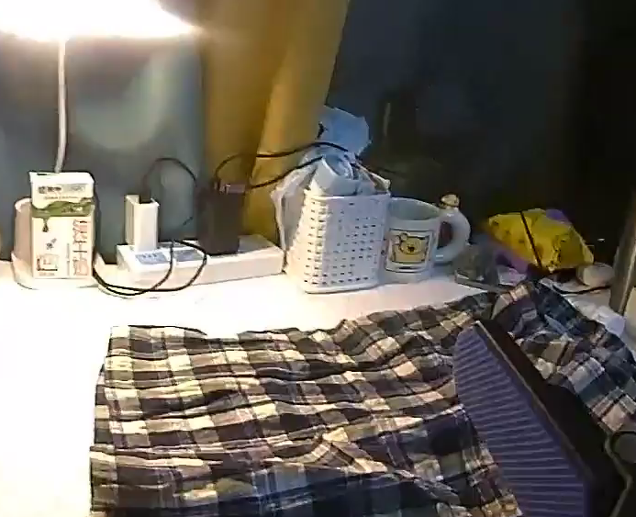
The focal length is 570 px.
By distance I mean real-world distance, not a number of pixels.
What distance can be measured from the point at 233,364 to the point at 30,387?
16.2 cm

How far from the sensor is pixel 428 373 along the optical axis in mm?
477

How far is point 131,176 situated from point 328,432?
34.7cm

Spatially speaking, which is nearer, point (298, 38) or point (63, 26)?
point (63, 26)

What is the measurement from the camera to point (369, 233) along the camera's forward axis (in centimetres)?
61.8

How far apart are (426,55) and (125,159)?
1.572ft

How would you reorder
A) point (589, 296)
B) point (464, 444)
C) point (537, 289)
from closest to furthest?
point (464, 444), point (537, 289), point (589, 296)

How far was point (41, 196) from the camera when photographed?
49.3 centimetres

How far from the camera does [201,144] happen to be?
584mm

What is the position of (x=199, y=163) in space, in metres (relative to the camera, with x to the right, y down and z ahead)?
(-0.127, -0.101, 0.595)

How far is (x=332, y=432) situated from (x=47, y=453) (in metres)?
0.192

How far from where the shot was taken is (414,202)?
713mm

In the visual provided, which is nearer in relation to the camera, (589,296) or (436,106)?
(589,296)

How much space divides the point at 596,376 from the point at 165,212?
18.11 inches

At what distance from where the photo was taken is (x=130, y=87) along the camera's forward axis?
1.677 ft

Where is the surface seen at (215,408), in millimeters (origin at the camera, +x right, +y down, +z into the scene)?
(-72, 111, 402)

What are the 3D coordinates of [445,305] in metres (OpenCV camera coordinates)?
(0.132, 0.050, 0.577)

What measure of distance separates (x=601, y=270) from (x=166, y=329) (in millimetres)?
540

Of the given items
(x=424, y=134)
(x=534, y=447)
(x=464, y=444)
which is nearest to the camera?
(x=534, y=447)

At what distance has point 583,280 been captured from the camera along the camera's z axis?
2.227 ft

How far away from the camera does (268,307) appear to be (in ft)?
1.889

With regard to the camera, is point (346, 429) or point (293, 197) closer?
point (346, 429)

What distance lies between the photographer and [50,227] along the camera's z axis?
508mm
